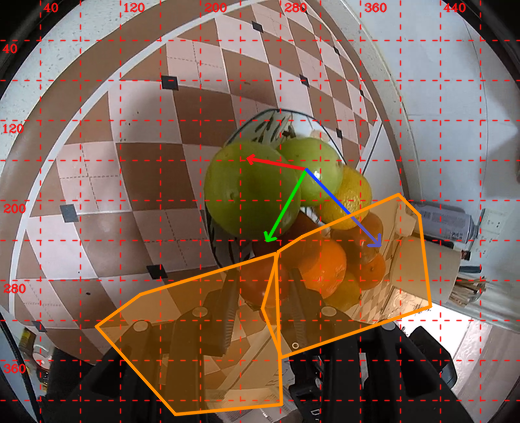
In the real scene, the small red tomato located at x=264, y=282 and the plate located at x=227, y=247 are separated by 5.0 cm, point to point.
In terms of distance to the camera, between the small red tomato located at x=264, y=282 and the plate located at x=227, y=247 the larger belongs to the plate.
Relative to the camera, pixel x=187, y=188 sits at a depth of 14.0 cm.
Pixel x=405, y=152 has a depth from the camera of 35.6 cm.
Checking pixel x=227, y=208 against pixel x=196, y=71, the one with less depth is pixel x=227, y=208.
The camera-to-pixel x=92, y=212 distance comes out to 10.1 cm.
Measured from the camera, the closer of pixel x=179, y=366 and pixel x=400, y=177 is pixel x=179, y=366.
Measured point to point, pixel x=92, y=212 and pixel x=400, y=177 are 55.0 cm apart.
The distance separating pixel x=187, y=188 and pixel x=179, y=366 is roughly 12.0 cm.
